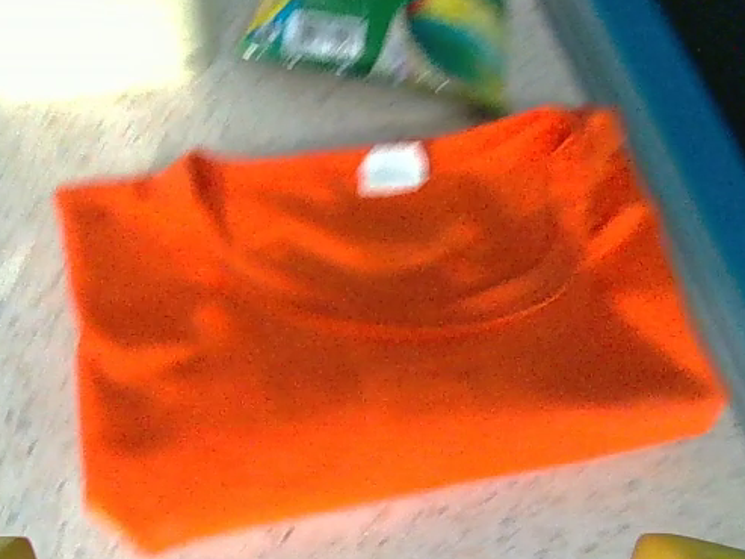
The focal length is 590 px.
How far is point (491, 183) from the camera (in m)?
0.25
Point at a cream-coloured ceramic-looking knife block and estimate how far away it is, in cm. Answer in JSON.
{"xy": [35, 40], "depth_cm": 24.4}
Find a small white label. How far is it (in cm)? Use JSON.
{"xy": [393, 168], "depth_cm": 23.8}
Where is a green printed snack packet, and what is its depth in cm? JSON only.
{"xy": [431, 33], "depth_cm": 28.5}
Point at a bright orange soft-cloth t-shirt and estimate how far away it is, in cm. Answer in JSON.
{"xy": [302, 346], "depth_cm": 22.1}
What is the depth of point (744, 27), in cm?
30.1
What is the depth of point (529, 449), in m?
0.22
